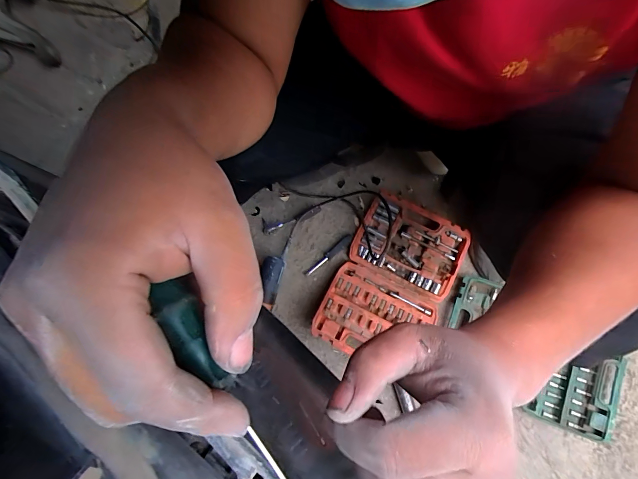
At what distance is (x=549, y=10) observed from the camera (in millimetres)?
208

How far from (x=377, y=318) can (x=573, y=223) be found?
0.523 m

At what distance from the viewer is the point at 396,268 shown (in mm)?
817

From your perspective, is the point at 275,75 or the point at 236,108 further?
the point at 275,75

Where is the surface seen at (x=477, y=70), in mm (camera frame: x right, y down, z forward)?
(124, -132, 266)

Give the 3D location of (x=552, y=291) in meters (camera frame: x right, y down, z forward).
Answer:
(0.168, 0.038, 0.246)

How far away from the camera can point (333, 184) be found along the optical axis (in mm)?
882

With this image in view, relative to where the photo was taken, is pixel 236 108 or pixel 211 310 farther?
pixel 236 108

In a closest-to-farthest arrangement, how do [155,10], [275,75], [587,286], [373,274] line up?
[587,286] → [275,75] → [373,274] → [155,10]

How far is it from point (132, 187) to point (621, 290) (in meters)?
0.331

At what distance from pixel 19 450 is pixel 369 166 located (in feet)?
2.763

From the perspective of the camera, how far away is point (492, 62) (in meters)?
0.255

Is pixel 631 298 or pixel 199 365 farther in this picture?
pixel 631 298

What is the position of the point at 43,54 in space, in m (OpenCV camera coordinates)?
(-0.718, -0.481, 0.888)

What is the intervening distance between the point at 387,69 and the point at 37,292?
1.017 ft

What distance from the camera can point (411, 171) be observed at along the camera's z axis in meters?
0.888

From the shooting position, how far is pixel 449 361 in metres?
0.183

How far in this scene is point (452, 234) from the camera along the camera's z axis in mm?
821

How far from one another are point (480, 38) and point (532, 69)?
5.2 cm

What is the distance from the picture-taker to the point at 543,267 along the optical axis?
0.903 ft

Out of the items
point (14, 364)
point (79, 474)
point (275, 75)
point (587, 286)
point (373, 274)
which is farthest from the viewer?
point (373, 274)

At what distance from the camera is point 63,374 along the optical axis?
0.408 ft

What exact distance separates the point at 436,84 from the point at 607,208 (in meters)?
0.181
